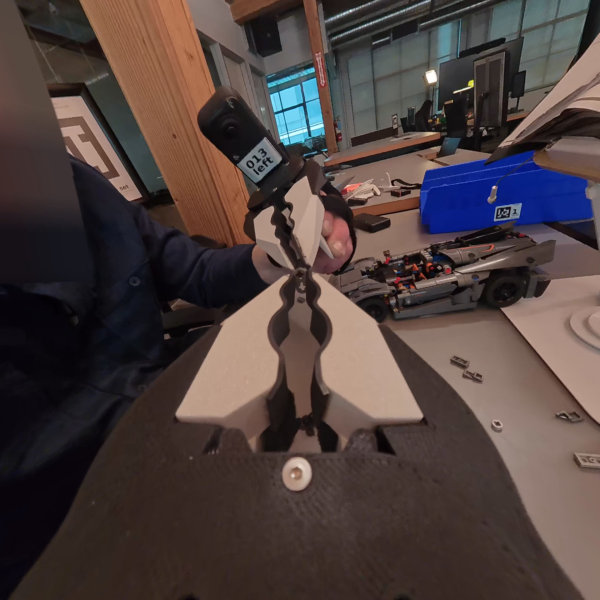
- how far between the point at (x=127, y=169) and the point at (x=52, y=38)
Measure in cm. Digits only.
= 327.3
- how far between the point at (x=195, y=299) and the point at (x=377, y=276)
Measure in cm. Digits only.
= 33.6
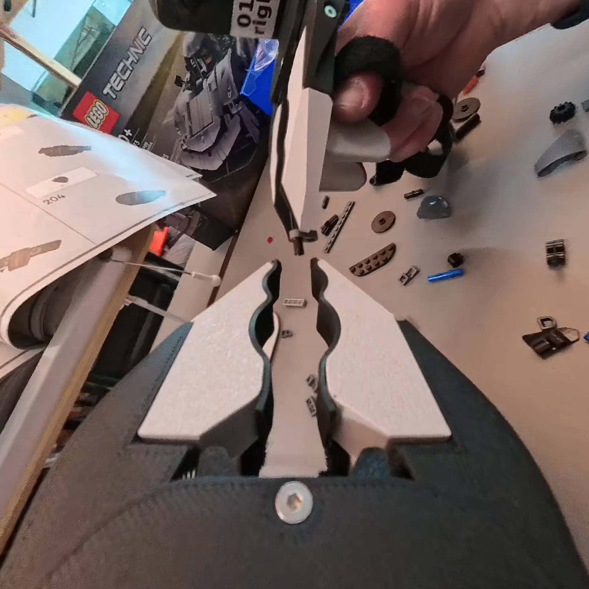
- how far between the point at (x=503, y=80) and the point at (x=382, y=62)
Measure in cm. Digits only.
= 19.5
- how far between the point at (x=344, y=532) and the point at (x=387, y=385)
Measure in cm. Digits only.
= 3.5
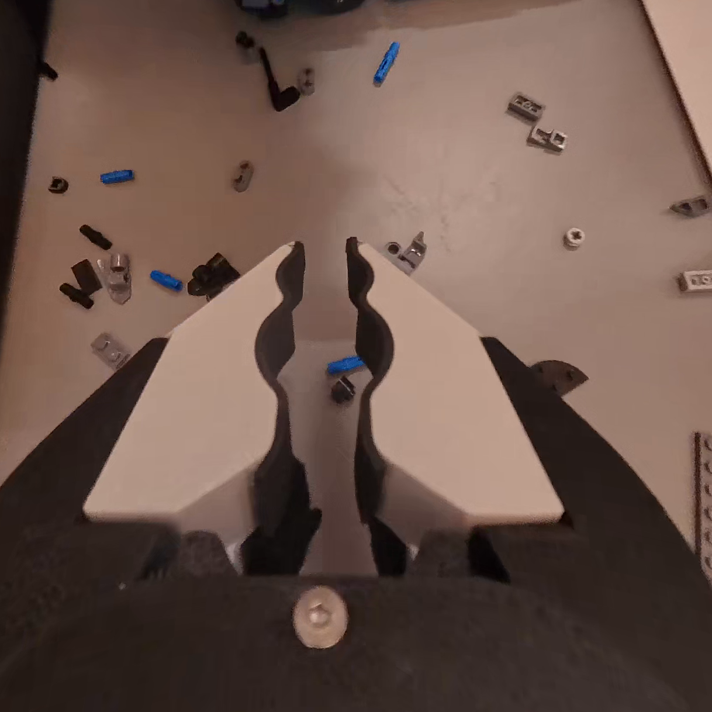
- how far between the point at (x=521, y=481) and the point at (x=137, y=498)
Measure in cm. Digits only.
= 5.4
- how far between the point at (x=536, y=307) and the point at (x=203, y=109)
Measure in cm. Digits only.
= 19.0
